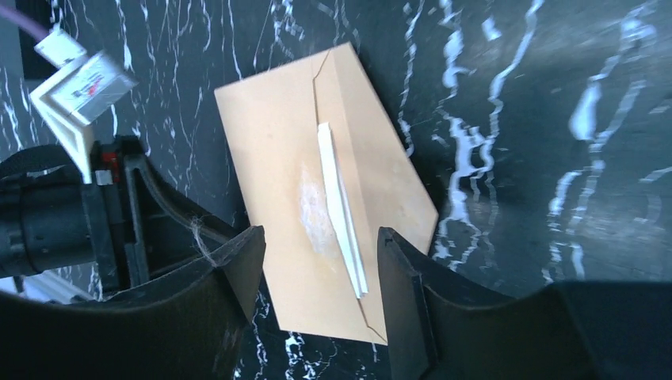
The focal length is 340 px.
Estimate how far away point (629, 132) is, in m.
0.16
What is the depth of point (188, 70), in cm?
29.1
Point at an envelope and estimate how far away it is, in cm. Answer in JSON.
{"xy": [315, 91], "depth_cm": 23.6}
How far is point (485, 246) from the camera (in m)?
0.21
